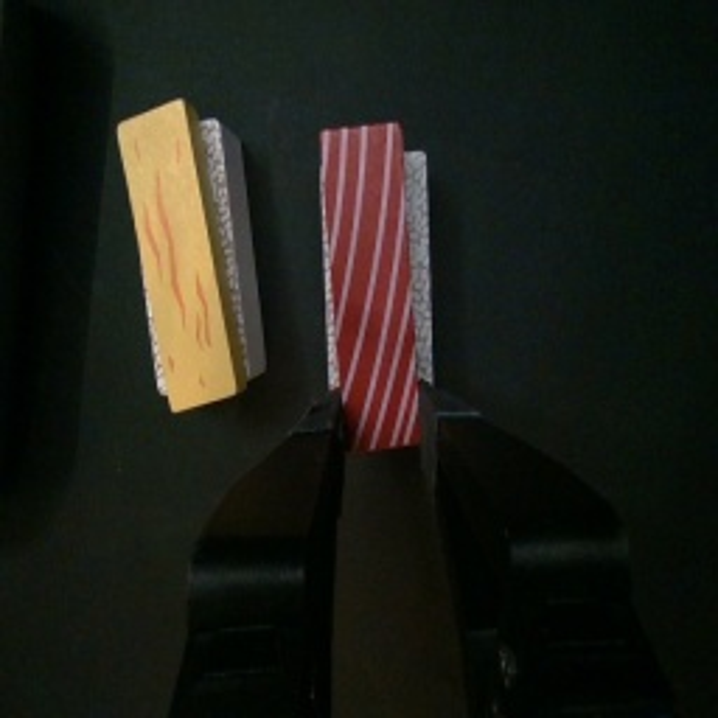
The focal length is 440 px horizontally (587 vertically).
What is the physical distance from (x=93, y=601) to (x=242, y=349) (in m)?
0.12

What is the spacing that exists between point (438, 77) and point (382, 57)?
0.02 metres

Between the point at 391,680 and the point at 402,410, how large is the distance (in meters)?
0.09

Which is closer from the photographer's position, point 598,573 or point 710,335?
point 598,573

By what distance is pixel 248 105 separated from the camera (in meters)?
0.17

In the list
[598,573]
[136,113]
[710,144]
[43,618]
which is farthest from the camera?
[43,618]

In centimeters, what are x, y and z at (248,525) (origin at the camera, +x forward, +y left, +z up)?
(7.8, 2.0, -2.2)

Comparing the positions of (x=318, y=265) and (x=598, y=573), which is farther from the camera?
(x=318, y=265)

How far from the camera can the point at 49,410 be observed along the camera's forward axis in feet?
0.64

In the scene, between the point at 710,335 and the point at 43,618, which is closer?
the point at 710,335

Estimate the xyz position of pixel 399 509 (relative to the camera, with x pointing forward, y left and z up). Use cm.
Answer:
(17.0, -1.6, -4.3)

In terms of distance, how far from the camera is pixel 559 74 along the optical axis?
0.496 feet

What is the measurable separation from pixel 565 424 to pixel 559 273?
0.134 feet

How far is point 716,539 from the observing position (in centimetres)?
15.2

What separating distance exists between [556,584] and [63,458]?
205mm

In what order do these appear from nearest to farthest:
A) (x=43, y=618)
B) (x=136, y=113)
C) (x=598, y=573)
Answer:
1. (x=598, y=573)
2. (x=136, y=113)
3. (x=43, y=618)

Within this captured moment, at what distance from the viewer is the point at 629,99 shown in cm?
14.8

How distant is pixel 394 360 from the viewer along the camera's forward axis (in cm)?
13.4

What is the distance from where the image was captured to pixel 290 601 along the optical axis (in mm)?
71

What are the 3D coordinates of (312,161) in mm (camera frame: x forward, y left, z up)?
(167, 17, 57)

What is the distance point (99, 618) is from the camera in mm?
197

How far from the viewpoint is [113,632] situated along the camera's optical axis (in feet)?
0.64

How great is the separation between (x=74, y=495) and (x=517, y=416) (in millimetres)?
190
